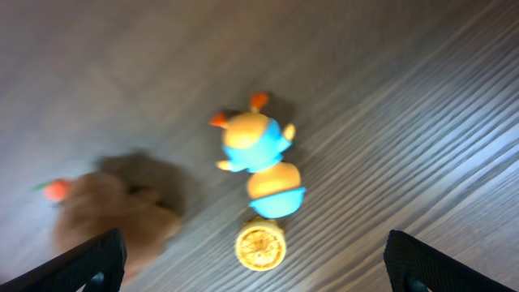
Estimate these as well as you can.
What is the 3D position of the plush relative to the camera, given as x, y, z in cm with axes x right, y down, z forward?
(-12.1, 6.3, 23.4)
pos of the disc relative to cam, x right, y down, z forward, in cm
(0.3, 10.7, 27.2)
